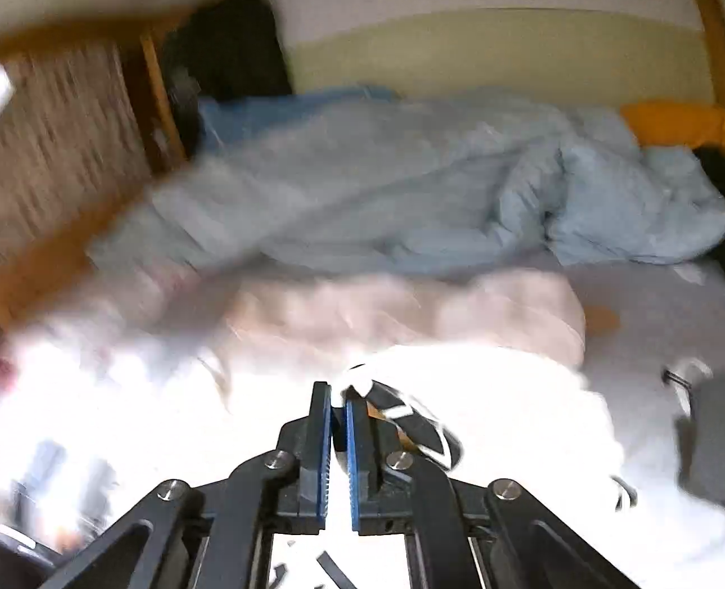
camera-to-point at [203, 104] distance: 100cm.
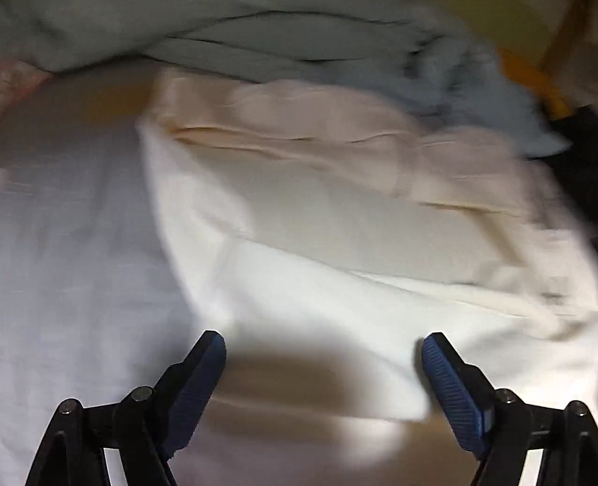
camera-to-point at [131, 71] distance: 31cm.
